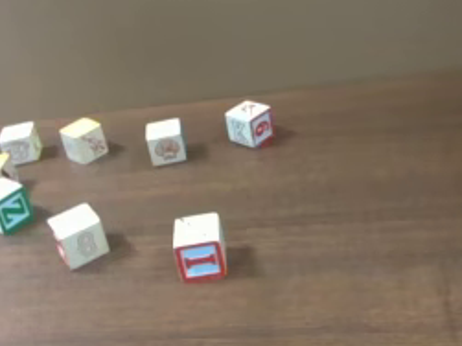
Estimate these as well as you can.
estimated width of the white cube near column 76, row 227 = 1.2 inches
